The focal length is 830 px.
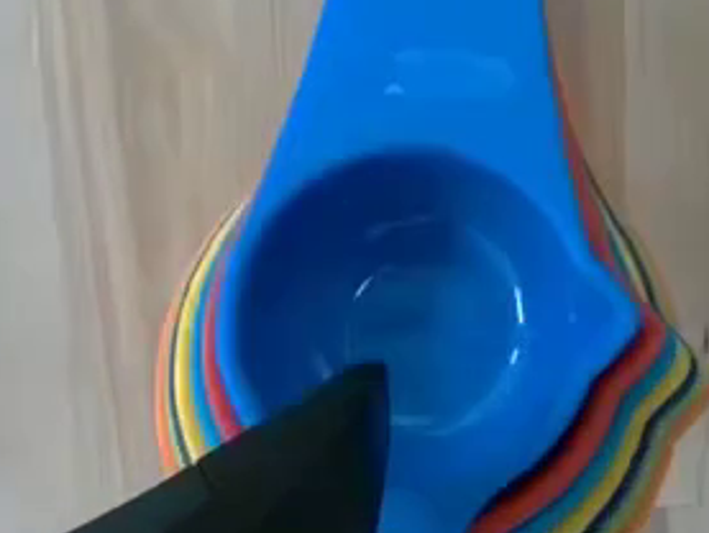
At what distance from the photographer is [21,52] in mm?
203

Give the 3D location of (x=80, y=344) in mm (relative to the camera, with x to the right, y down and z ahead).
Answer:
(-63, 18, 211)

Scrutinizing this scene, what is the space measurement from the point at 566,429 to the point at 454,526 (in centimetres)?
2.0

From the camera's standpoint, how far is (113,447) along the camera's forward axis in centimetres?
21.3

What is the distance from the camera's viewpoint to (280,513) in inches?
2.81

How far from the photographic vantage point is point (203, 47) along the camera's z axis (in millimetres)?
196

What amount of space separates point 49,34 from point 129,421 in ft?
0.299

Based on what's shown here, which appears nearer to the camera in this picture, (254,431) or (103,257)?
(254,431)

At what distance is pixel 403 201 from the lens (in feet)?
0.395

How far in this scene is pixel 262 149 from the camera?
0.645 ft

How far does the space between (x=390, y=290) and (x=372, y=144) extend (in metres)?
0.023

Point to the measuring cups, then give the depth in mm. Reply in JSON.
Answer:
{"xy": [405, 303], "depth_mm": 125}

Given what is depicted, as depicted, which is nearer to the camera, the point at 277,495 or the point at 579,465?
the point at 277,495

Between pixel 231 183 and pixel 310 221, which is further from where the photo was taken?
pixel 231 183

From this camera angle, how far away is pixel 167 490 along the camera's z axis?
0.074 meters

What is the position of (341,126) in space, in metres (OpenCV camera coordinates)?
(-0.001, -0.019, 0.117)

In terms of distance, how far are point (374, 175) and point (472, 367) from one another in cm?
3.1

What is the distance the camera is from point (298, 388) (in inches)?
4.85
